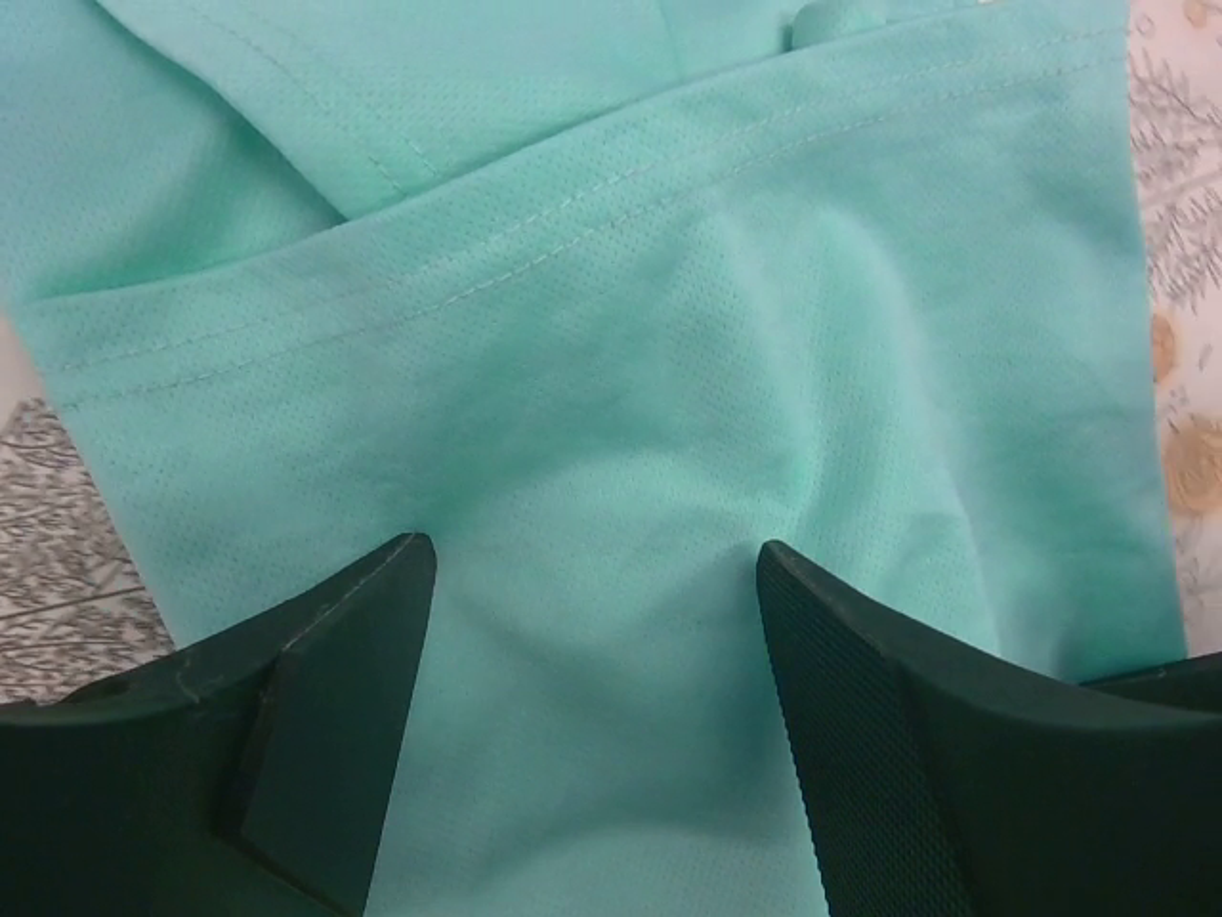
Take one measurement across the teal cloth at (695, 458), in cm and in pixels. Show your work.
Real span ≈ 23.3 cm
Endpoints: (86, 458), (1156, 458)
Apparent span = 1156 − 86 = 1070 px
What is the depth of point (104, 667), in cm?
13.6
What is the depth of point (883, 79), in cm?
16.1
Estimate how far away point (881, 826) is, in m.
0.083
